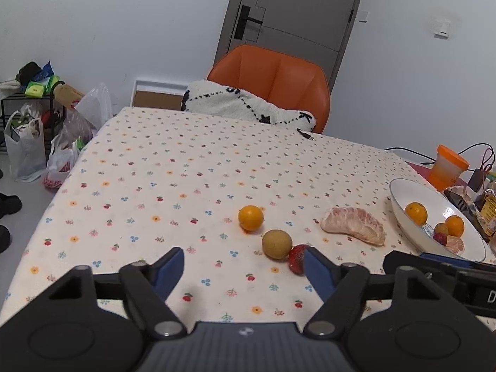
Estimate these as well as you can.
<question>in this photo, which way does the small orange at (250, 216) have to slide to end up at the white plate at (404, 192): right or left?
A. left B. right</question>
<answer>B</answer>
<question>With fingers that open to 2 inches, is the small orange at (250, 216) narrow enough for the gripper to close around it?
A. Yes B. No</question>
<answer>A</answer>
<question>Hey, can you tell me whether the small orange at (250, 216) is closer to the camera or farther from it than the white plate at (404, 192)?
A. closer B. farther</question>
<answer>A</answer>
